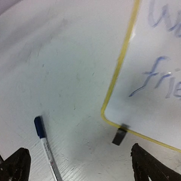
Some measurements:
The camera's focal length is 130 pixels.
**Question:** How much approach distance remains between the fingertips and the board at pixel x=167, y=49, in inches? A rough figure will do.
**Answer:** The board at pixel x=167, y=49 is 2 inches ahead.

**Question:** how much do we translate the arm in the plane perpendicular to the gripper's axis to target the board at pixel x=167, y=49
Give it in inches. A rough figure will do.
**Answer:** That's 3 inches to the right and 3 inches up.

